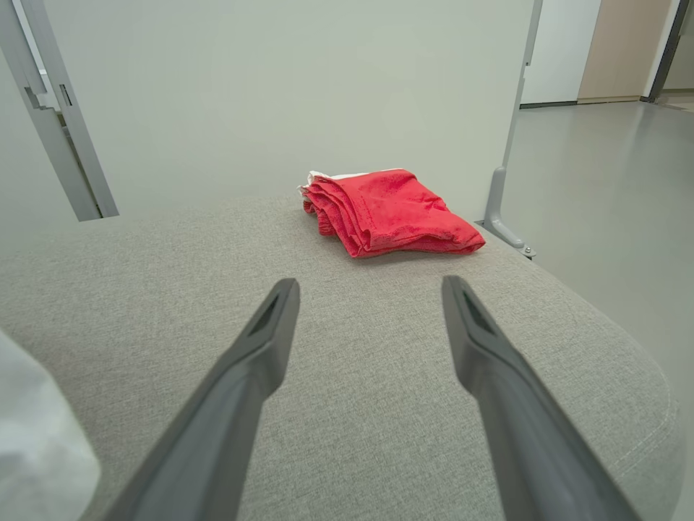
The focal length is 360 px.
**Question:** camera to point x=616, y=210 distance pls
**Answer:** 160.2 centimeters

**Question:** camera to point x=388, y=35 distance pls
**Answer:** 74.3 centimeters

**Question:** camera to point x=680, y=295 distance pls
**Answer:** 108.6 centimeters

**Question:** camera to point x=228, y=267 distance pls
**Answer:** 34.0 centimeters

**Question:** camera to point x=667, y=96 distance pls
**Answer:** 359.5 centimeters

